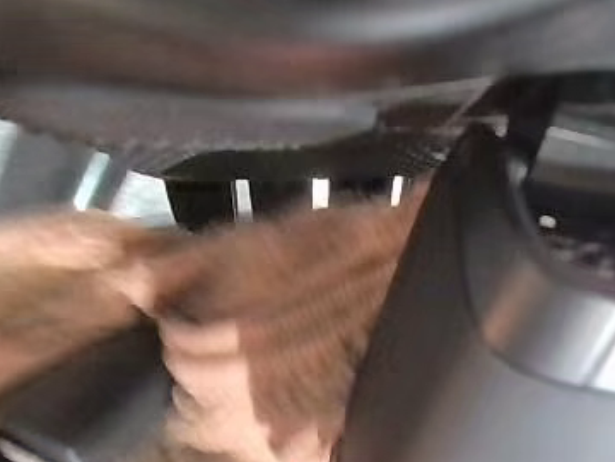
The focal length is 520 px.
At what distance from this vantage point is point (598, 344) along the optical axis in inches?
2.01

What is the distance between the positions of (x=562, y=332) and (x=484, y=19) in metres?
0.031

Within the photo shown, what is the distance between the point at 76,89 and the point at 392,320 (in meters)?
0.047

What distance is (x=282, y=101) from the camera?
0.057m

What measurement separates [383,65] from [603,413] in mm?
44

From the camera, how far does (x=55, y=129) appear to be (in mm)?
64

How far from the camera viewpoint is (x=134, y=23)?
5.0 centimetres

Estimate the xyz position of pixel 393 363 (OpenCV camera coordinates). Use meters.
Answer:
(0.012, 0.018, 0.068)

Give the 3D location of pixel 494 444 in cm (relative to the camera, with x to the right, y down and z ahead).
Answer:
(2.3, 2.6, 6.0)

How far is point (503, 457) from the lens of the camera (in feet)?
0.199

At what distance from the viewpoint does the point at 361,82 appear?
0.180ft

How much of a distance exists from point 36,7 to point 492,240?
0.048 m

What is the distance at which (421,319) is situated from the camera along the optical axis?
63 mm

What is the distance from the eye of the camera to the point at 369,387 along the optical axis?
0.248 ft

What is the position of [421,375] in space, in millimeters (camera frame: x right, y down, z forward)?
(14, 18, 63)

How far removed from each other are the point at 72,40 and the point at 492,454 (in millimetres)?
64

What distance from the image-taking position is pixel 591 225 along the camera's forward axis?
0.058 metres
